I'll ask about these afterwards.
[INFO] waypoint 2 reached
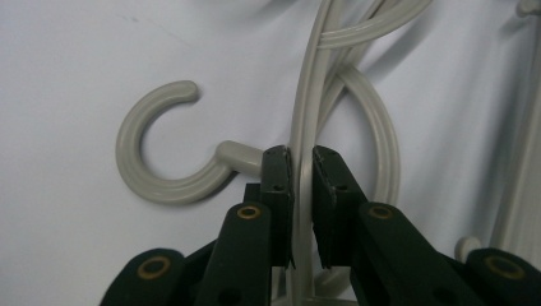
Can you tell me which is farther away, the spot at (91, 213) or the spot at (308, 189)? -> The spot at (91, 213).
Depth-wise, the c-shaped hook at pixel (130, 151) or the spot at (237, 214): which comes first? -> The spot at (237, 214).
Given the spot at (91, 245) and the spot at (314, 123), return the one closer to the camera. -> The spot at (314, 123).
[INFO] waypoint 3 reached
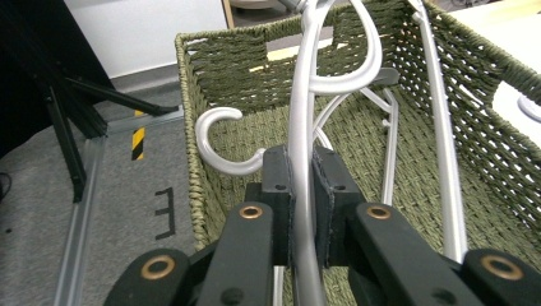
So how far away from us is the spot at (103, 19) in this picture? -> 116.4 cm.
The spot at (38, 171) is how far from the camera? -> 116.9 cm.
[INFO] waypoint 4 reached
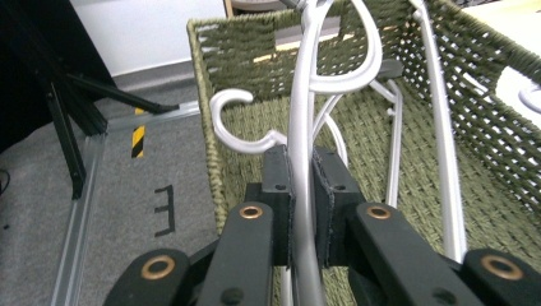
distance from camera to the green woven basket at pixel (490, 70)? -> 24.5 cm.
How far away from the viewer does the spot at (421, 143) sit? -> 30.2 cm.
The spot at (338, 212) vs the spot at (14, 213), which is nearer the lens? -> The spot at (338, 212).
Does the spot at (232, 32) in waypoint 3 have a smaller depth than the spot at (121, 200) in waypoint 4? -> Yes.
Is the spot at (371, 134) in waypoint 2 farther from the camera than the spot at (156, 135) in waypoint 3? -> No.
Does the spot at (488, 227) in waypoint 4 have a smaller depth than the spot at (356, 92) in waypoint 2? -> No.
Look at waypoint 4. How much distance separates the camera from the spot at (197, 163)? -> 111.2 cm.
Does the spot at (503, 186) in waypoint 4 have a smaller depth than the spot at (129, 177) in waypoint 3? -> Yes.
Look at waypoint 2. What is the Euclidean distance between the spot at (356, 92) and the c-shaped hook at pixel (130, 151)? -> 11.0 cm.
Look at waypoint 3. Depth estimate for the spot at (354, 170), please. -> 29.3 cm.
